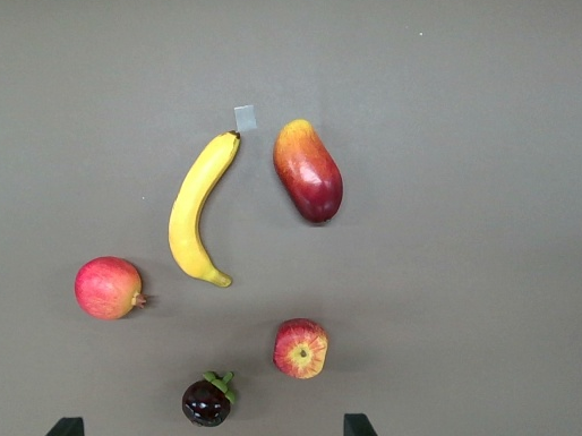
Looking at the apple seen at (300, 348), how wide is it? 59 millimetres
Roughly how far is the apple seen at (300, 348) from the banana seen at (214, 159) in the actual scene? 242 millimetres
